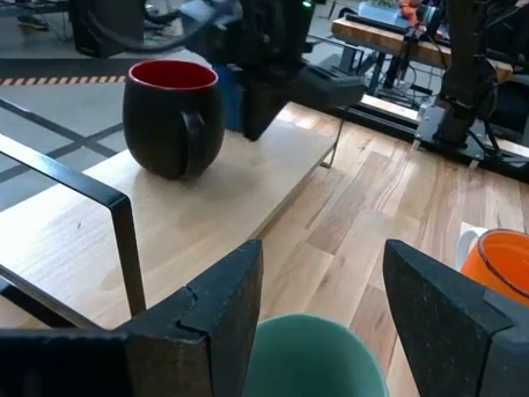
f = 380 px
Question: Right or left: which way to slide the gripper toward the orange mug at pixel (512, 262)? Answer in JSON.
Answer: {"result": "right"}

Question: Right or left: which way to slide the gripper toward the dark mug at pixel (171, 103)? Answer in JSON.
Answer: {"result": "left"}

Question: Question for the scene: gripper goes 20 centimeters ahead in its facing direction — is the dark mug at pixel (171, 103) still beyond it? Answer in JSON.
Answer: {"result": true}

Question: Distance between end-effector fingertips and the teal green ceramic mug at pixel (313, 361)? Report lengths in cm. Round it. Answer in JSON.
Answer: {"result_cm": 16}

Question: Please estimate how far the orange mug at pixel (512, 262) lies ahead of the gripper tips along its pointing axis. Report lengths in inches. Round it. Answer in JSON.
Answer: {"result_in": 8}

